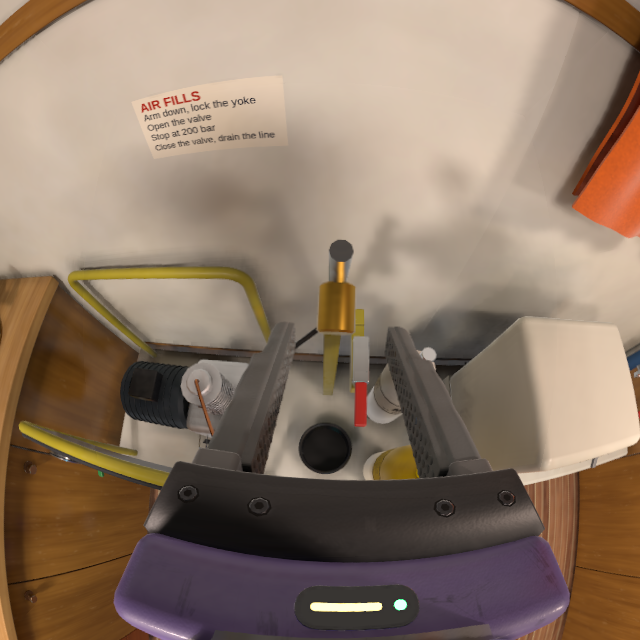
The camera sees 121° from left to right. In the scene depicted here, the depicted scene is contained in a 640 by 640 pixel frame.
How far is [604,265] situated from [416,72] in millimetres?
567

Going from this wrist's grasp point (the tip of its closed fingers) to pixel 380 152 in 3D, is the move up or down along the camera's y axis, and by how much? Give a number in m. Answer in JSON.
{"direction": "up", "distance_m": 0.216}

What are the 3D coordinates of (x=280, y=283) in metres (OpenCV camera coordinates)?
(-0.079, -0.073, 0.600)

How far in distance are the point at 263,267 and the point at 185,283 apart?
198 millimetres

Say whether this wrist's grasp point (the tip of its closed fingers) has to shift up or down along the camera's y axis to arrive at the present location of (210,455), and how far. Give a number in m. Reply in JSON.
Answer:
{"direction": "down", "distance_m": 0.025}

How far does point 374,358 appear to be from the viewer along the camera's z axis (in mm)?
924

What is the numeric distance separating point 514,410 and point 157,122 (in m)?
0.671

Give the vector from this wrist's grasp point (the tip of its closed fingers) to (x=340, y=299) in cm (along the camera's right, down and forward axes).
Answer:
(0.7, -2.8, 10.0)

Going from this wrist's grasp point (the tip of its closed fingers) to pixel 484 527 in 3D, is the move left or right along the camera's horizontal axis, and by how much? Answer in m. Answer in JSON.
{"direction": "right", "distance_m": 0.020}

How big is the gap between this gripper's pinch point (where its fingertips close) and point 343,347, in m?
0.716

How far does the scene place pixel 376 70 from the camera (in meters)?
0.233

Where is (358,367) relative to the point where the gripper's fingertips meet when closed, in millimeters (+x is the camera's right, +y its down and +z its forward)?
(41, 54, 236)

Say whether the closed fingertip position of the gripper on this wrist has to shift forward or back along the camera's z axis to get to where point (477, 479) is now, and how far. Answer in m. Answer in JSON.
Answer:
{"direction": "back", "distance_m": 0.113}

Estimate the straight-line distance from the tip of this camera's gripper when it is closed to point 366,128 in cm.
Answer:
27.0

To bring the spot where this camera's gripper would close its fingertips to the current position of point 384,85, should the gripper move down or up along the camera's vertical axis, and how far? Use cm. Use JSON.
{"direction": "up", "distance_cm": 25.8}

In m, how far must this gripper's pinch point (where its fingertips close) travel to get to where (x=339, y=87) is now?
0.272

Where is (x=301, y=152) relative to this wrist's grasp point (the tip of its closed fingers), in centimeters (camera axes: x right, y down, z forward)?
(-3.5, -21.8, 16.8)

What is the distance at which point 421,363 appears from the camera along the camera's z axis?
0.124m

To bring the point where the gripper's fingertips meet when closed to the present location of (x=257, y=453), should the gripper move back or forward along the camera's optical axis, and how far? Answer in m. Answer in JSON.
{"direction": "back", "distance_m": 0.087}

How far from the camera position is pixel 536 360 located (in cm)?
38.7
